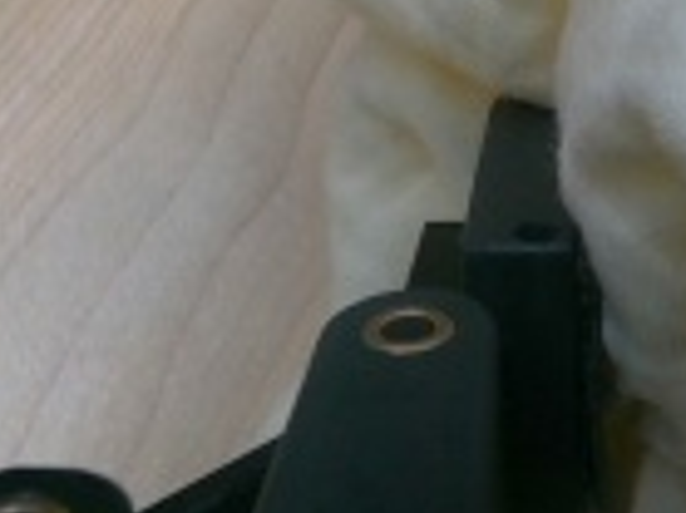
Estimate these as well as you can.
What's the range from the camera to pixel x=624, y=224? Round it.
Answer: about 8 centimeters
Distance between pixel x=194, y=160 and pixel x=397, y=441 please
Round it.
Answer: about 13 centimeters
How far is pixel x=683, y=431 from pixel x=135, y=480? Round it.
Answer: about 10 centimeters
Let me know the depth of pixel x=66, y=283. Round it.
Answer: about 18 centimeters
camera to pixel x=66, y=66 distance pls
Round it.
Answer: about 20 centimeters
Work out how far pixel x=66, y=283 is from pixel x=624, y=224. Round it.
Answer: about 12 centimeters
